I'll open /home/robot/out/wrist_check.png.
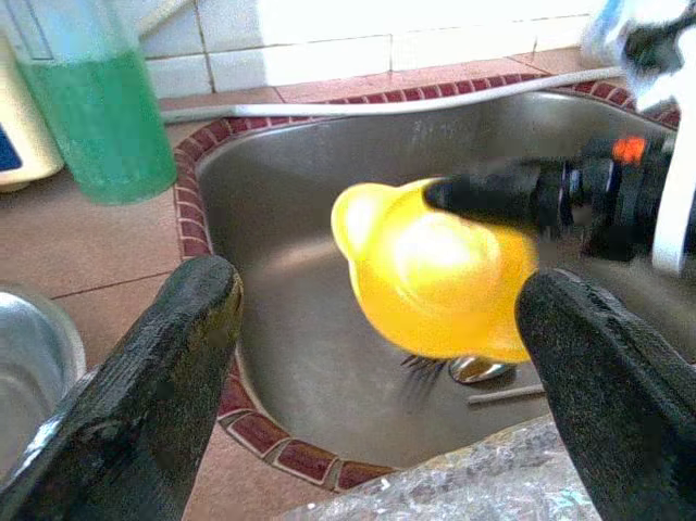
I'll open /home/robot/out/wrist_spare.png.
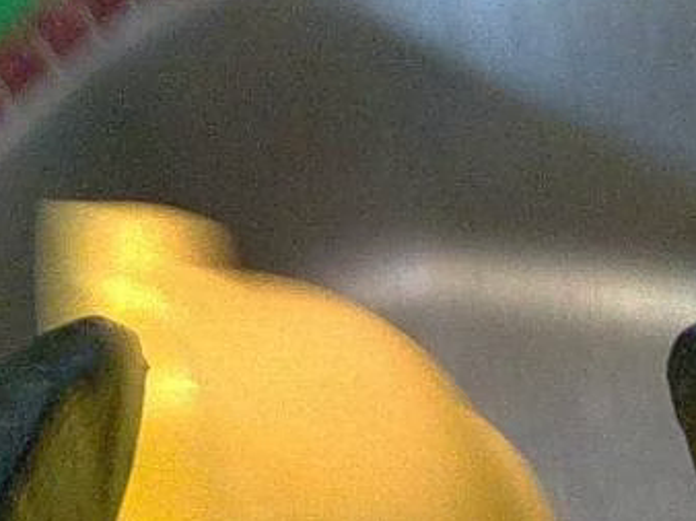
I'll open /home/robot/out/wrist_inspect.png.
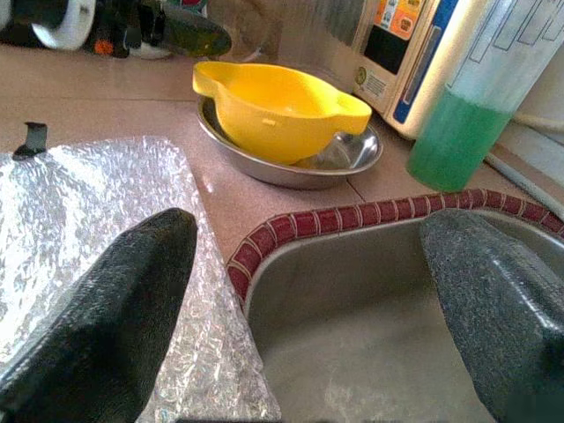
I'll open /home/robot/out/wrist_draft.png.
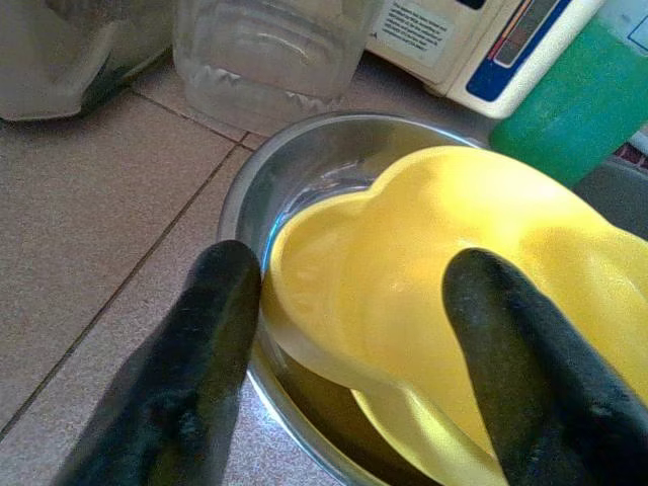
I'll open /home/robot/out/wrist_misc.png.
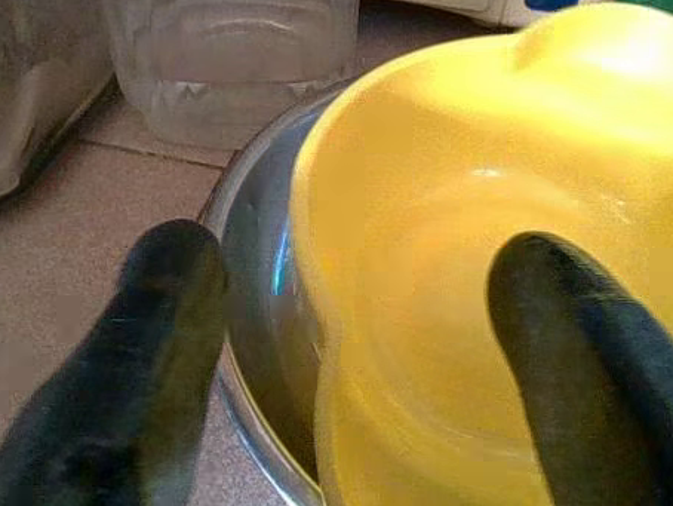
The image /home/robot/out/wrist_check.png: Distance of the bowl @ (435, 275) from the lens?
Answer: around 9.2 inches
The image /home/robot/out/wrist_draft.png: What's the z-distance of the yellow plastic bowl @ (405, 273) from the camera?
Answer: around 6.1 inches
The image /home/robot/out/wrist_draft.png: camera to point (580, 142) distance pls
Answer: around 8.5 inches
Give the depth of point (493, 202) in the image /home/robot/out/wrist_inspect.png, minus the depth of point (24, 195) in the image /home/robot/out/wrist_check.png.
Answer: 2.6 inches
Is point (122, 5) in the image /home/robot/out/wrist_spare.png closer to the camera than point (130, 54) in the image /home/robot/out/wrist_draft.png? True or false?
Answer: false
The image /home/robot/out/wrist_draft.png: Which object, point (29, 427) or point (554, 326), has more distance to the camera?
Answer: point (29, 427)
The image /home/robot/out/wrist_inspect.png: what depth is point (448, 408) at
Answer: around 12.7 inches
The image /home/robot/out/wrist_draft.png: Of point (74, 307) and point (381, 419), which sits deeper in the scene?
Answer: point (74, 307)
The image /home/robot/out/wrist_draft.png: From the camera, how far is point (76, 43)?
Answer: around 5.4 inches
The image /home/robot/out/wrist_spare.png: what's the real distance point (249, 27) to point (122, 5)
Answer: around 1.6 inches
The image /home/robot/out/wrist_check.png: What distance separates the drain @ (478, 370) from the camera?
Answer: around 13.9 inches
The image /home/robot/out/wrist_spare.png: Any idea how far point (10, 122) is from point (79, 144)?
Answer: around 0.8 inches
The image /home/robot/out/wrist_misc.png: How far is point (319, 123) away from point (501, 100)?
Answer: around 2.1 inches
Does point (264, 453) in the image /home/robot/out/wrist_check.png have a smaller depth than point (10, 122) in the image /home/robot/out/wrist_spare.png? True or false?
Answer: true
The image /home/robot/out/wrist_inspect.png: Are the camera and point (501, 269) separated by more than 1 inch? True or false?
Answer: true
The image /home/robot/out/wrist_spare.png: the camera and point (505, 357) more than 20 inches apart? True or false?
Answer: false
